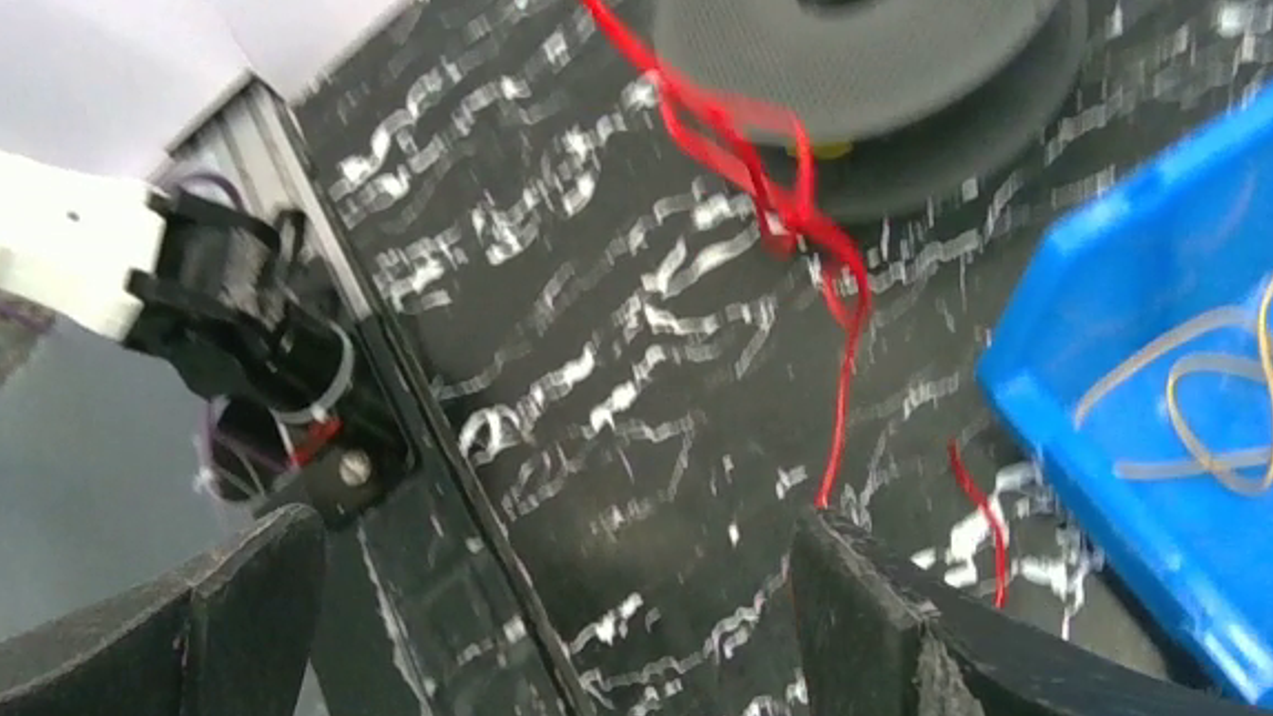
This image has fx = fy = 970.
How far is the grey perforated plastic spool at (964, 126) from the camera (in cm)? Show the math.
Real span ≈ 14.1 cm
Endpoints: (835, 218), (1083, 43)
Span in pixels = √((1083 - 835)² + (218 - 43)²) = 304 px
Depth = focal length · real span / span in pixels = 970 · 14.1 / 304 = 45.0 cm
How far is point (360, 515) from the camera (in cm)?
54.3
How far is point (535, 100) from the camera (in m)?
0.61
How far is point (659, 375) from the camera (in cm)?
48.8
